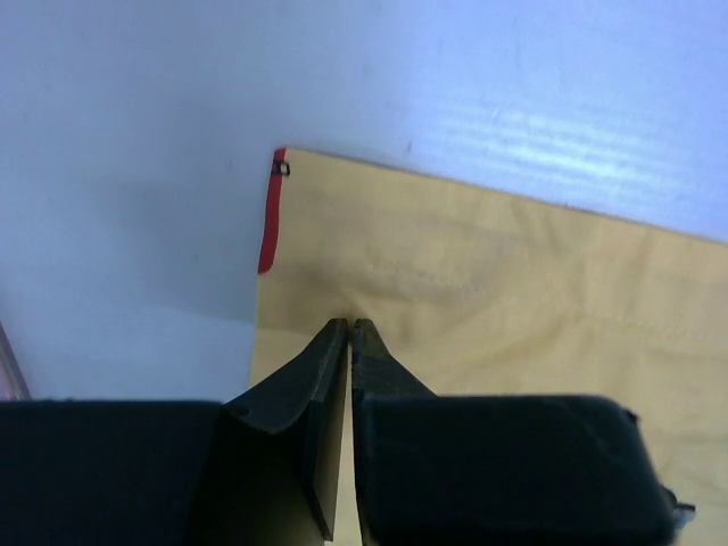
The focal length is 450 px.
depth at the red tag @ (269, 222) (inches) = 5.4
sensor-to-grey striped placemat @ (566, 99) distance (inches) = Not found.
yellow placemat (x, y) = (512, 273)
